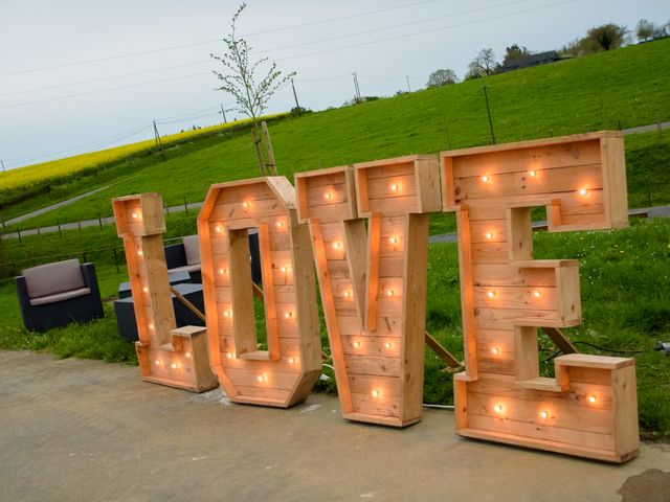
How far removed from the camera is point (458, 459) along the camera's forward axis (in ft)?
15.8

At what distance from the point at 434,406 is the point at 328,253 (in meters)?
1.35

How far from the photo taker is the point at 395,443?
524 centimetres

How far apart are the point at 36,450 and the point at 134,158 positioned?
40981 mm

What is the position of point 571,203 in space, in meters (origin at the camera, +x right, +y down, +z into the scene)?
(1.32, -0.27, 4.54)

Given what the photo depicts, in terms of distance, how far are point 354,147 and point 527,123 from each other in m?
7.30

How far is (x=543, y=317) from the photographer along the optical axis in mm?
4695

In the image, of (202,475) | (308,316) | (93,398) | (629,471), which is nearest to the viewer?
(629,471)

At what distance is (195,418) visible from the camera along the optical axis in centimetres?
655

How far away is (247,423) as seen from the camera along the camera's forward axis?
6.22 meters

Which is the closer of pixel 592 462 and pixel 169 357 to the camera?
pixel 592 462

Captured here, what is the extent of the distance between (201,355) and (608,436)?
13.2 ft

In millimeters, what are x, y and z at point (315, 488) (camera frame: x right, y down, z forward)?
(-113, 1391, 4723)

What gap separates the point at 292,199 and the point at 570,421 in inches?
109

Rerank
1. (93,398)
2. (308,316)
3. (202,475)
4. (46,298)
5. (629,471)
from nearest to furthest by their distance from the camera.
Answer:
(629,471), (202,475), (308,316), (93,398), (46,298)

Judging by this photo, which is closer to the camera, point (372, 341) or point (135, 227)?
point (372, 341)

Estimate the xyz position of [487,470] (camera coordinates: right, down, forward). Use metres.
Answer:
(0.86, 1.24, 4.57)

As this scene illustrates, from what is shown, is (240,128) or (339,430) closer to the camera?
(339,430)

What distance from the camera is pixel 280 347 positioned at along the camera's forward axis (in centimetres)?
651

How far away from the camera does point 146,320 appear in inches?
314

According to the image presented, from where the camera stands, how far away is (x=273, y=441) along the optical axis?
5.68 meters

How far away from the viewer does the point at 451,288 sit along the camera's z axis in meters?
9.09

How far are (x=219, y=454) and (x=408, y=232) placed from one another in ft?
6.61
